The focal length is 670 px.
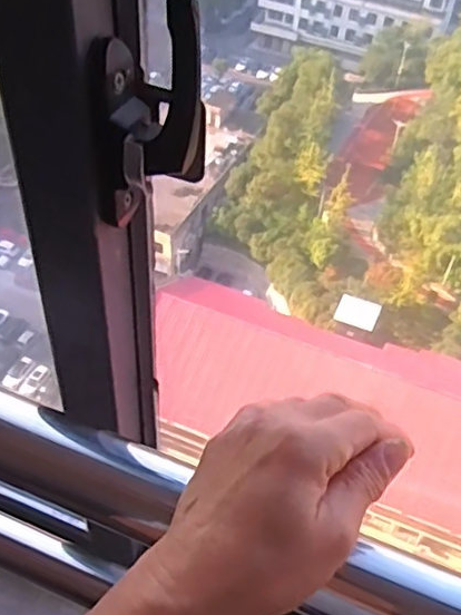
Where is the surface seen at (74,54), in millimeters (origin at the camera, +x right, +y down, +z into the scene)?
(-63, -101, 283)

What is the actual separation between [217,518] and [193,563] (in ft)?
0.070

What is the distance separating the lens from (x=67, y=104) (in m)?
0.300

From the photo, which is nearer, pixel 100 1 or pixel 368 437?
pixel 100 1

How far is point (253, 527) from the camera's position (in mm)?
279

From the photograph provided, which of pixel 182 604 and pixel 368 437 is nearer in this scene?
pixel 182 604

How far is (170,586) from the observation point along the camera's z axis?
0.280 metres

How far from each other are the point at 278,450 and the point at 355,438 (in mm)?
42

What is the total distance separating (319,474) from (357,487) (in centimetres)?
2.8

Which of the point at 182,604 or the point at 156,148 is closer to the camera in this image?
the point at 182,604

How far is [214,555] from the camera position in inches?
10.90

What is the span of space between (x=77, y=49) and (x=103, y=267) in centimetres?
11.3

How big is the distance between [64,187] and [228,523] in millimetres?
178

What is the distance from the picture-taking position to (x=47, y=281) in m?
0.389

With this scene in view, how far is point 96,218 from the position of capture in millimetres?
335

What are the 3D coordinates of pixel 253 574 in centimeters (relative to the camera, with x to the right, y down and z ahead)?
(1.0, 11.3, 27.2)

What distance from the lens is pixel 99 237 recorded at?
1.130 ft

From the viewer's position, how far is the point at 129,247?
37.7 centimetres

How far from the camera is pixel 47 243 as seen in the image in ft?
1.200

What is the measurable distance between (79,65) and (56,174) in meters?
0.059

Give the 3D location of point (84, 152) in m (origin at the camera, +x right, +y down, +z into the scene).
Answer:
(-0.066, -0.069, 0.313)
